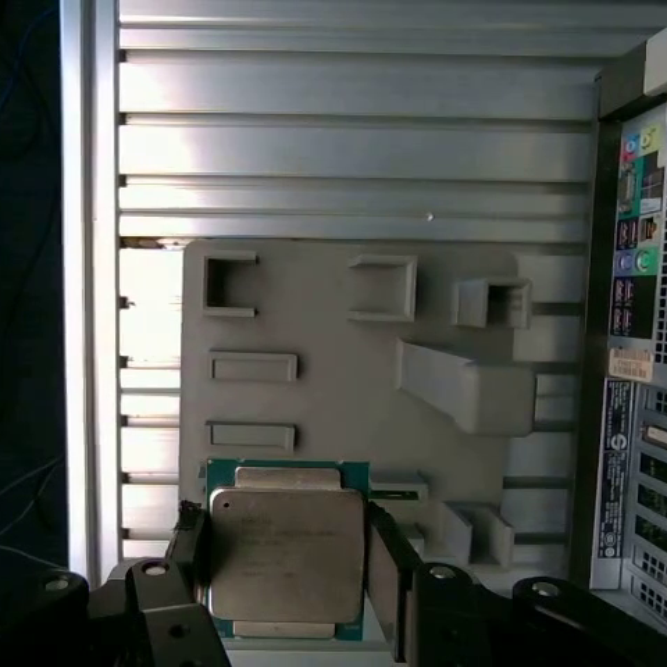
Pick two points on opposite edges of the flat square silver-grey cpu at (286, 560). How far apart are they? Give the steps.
Actual size ≈ 3.8 cm
Opposite edges: (286, 623), (287, 490)
Size in pixels = √((287 − 286)² + (623 − 490)²) = 133 px
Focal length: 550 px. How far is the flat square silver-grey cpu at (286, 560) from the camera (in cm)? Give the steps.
Distance from the camera = focal length × actual size / size in pixels = 550 × 3.8 / 133 = 15.7 cm
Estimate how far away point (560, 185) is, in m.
0.36
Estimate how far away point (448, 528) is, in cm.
35.6
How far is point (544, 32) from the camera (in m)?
0.35
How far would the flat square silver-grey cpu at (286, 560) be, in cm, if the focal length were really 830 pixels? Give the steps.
Distance from the camera = focal length × actual size / size in pixels = 830 × 3.8 / 133 = 23.7 cm
